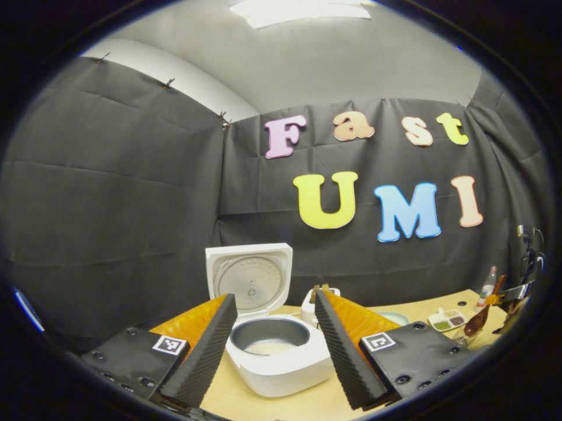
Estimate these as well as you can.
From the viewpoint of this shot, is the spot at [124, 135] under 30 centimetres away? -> No
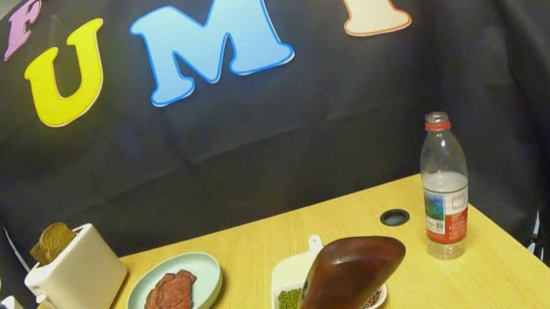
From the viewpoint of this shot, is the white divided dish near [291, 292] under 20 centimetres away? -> No
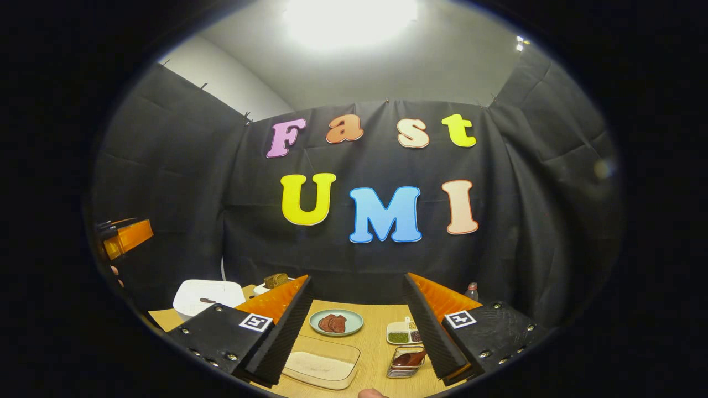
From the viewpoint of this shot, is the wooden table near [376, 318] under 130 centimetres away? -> Yes
